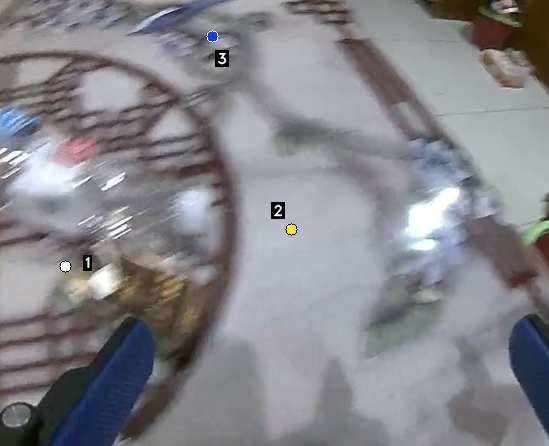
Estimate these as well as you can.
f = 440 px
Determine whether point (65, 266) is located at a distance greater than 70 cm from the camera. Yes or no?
no
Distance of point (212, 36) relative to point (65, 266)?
That's roughly 31.7 cm.
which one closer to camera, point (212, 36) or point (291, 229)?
The nearer one is point (291, 229).
